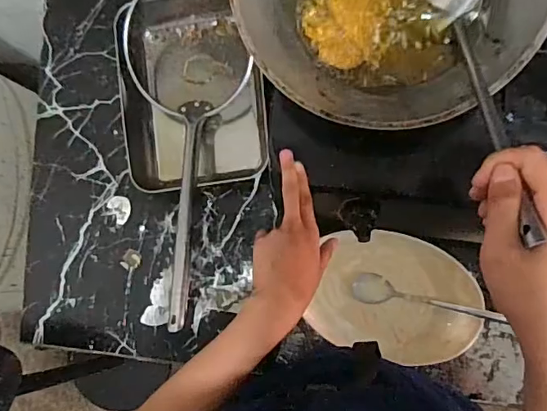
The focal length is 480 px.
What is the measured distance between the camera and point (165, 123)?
2.697ft

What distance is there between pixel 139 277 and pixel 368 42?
43.4cm

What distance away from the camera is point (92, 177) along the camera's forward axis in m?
0.73

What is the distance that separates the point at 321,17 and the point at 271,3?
0.05 meters

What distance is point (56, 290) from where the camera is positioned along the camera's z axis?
720 mm

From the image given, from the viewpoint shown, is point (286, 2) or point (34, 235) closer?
point (286, 2)

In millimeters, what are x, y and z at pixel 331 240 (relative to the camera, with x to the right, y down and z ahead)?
(69, 44, 573)

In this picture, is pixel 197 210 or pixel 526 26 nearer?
pixel 526 26

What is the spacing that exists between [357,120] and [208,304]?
0.36 metres

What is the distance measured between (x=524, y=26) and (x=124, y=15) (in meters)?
0.49

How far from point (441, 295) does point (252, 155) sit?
0.32 meters

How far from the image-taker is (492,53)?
48.1 cm

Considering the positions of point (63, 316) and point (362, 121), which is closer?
point (362, 121)

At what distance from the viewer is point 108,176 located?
0.72 meters

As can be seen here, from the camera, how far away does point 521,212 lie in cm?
31.7

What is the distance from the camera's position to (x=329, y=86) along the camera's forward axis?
50.4cm

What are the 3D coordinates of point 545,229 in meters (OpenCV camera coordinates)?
(0.171, 0.017, 0.304)

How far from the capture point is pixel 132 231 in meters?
0.71

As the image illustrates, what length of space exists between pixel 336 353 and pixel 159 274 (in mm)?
311

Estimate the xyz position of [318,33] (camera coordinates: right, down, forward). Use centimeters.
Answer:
(4.6, -16.9, 52.7)

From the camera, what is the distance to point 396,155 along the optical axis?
677 mm

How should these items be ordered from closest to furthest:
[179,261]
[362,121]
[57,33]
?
1. [362,121]
2. [179,261]
3. [57,33]

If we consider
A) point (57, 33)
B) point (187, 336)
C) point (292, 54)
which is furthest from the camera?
point (57, 33)
